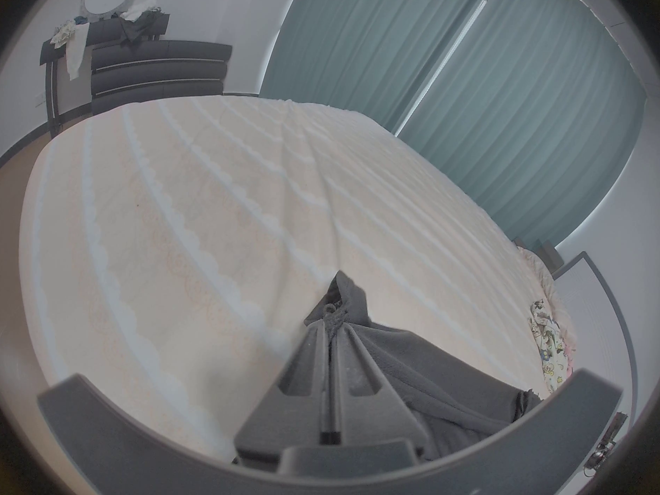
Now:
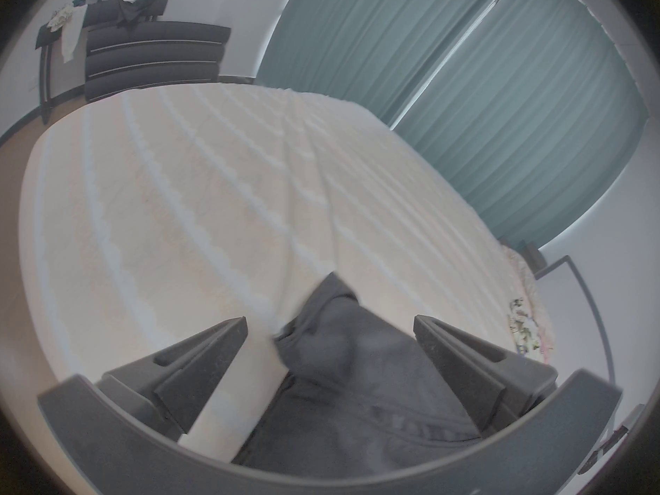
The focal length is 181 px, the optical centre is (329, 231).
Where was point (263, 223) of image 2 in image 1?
[257, 226]
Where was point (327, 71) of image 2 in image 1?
[328, 83]
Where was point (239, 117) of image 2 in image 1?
[238, 126]
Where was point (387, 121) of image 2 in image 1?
[391, 128]
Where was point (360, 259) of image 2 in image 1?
[366, 264]
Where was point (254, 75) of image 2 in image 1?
[257, 91]
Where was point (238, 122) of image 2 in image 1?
[237, 131]
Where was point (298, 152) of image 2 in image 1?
[298, 157]
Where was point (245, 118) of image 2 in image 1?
[244, 126]
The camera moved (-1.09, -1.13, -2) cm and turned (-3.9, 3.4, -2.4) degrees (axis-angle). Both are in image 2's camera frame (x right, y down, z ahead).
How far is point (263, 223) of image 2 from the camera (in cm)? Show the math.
In image 1: (257, 226)
Lens distortion: small
Corrected for the turn = (257, 226) rotated by (3.9, -3.4, 2.4) degrees = (244, 210)
Shift in x = 244 - 263 = -19 px
Pixels from centre = 244 - 329 = -85 px
Depth = (focal length × move right - pixels from centre × move ahead) / shift = (181 × (-1.09) - (-85) × (-2)) / (-19) = (-197.29 - 170) / (-19) = -367.29 / (-19) = 19.3 cm
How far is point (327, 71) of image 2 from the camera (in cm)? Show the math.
In image 1: (328, 83)
Lens distortion: too large to triangulate
Depth ≈ 126.7 cm
